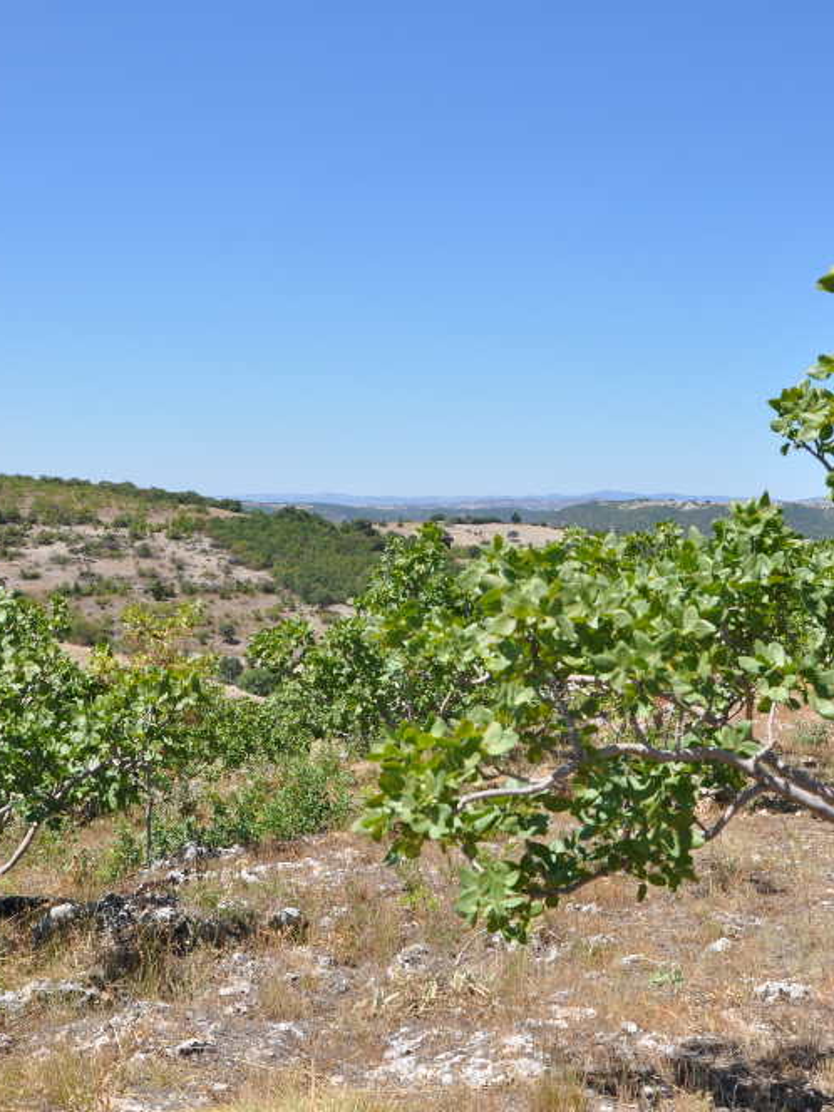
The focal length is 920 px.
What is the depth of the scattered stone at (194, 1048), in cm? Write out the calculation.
Opposite edges: (167, 1051), (216, 1042)
Physical span: about 29.3 cm
Span in pixels = sqrt((216 - 167)^2 + (1051 - 1042)^2) = 50 px
Depth = focal length * physical span / span in pixels = 920 * 29.3 / 50 = 539.1 cm
